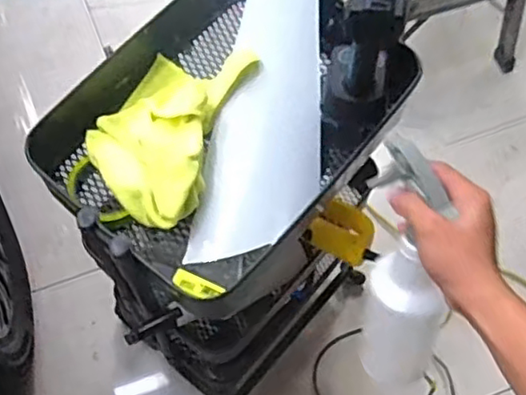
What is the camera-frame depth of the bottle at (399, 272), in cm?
63.1
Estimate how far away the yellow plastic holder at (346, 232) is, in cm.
88.0
